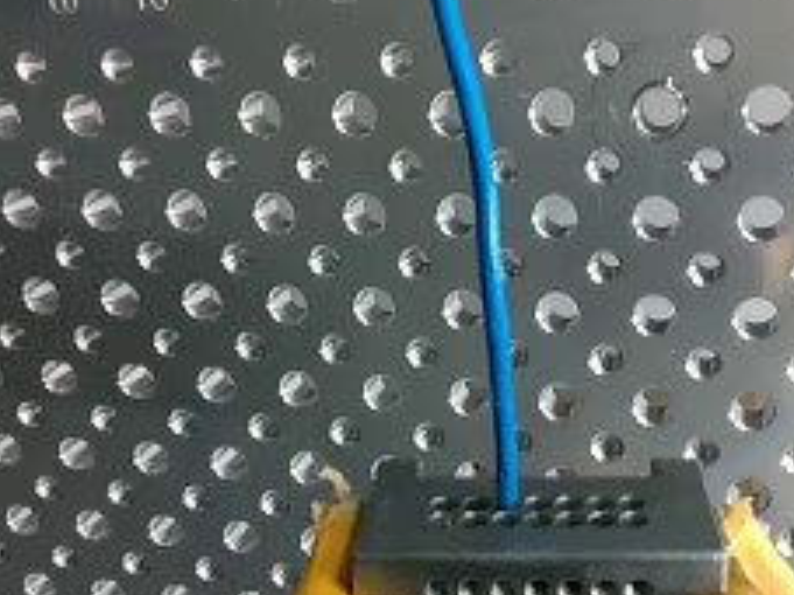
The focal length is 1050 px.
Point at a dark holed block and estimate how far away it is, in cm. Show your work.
Location: (568, 575)
Endpoints: (354, 559), (725, 554)
Apparent size = √((725 − 354)² + (559 − 554)²) = 371 px
Physical size ≈ 4.1 cm
Depth = focal length × physical size ÷ apparent size = 1050 × 4.1 ÷ 371 = 11.6 cm
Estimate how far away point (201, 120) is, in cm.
21.7
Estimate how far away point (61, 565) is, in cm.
27.4
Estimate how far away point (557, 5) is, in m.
0.193
